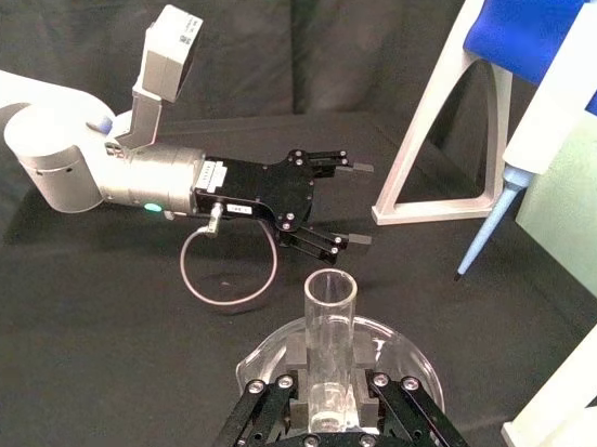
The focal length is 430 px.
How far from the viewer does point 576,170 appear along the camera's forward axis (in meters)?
0.77

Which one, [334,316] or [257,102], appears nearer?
[334,316]

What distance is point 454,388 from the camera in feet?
1.14

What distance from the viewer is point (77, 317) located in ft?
1.26

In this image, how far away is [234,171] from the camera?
36.3 cm

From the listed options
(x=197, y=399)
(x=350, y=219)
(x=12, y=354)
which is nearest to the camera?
(x=197, y=399)

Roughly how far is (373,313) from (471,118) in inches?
21.64

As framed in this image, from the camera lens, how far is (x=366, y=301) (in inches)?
16.57

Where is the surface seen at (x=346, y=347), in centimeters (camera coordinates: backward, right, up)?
(-14.4, 1.6, -4.2)

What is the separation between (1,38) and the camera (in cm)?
64.6

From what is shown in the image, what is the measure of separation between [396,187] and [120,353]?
13.02 inches

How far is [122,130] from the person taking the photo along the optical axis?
1.026ft

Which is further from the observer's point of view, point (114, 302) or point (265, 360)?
point (114, 302)

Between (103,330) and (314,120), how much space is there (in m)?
0.53

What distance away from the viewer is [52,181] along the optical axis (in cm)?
34.3

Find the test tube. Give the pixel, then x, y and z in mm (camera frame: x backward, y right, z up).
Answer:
(329, 320), at (-139, 10, -32)

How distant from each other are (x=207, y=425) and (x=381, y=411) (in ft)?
0.69

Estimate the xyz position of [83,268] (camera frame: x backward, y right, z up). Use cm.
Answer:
(-43.6, -22.1, -4.7)
